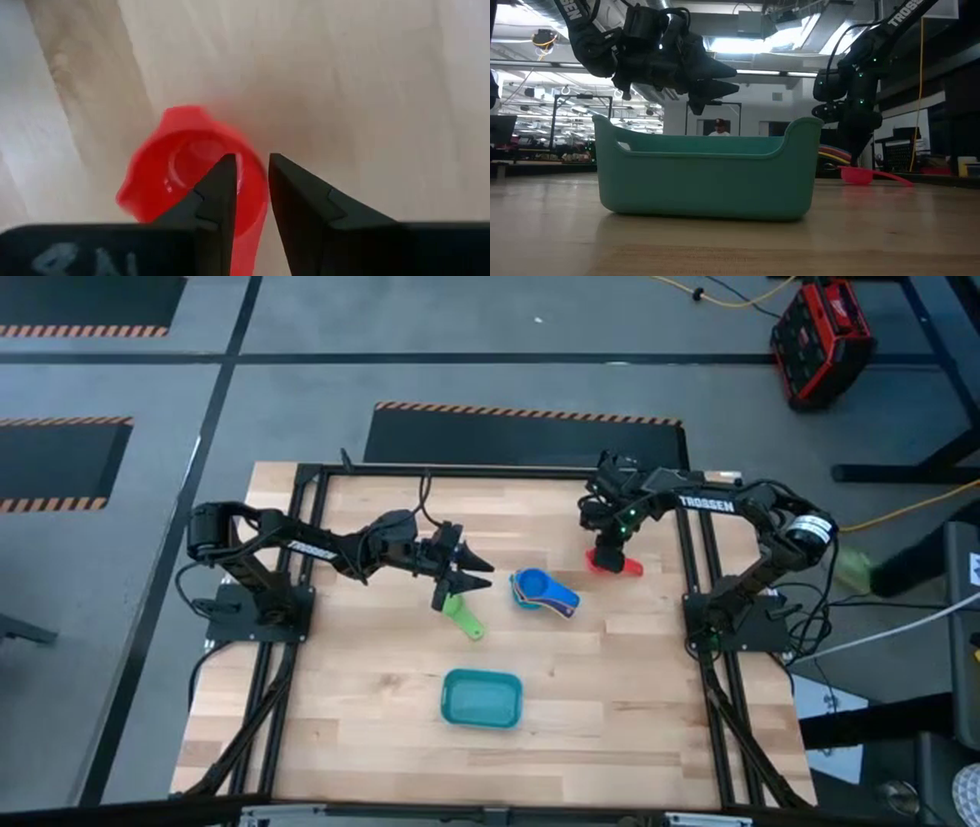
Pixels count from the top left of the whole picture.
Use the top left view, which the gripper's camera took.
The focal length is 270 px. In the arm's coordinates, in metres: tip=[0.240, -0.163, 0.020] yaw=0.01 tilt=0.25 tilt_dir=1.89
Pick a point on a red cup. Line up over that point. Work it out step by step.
Red cup: pixel (178, 175)
Spot straight below the gripper: (250, 160)
Gap right in the picture ≈ -0.031 m
Gap up in the picture ≈ -0.005 m
Picture right, in the arm's axes = (cos(yaw), sin(yaw)) = (cos(0.01), sin(0.01)) = (1.000, 0.010)
Picture up, in the arm's axes = (-sin(yaw), cos(yaw)) = (-0.010, 1.000)
Move = gap right × picture right + gap up × picture up = -0.031 × (1.000, 0.010) + (-0.005) × (-0.010, 1.000) = (-0.031, -0.005) m
New position = tip + move = (0.240, -0.163) + (-0.031, -0.005) = (0.209, -0.168) m
Distance to move = √((-0.031)² + (-0.005)²) = 0.031 m
Lined up already (within 0.02 m)? 0.031 ≥ 0.02, so no
